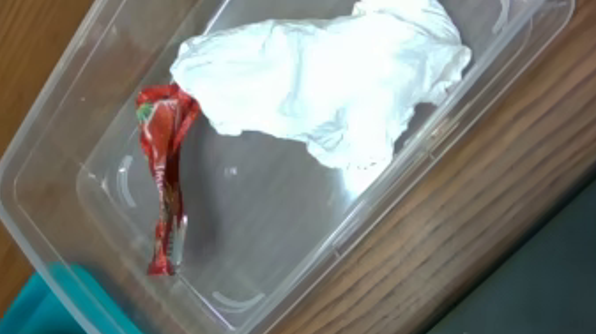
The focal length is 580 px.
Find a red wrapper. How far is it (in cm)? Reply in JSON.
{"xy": [165, 105], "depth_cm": 39.8}
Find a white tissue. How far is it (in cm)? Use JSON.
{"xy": [319, 83], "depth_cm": 33.7}
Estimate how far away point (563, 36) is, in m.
0.31
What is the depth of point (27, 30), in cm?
48.9
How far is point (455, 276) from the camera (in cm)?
34.4
